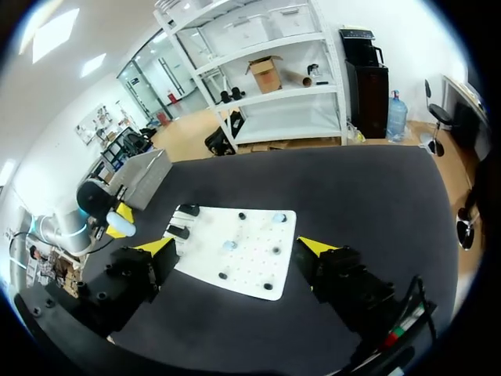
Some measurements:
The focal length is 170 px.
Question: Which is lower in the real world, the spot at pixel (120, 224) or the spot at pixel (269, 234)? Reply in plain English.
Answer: The spot at pixel (269, 234) is lower.

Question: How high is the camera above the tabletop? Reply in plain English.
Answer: The camera is at 26.5 centimeters.

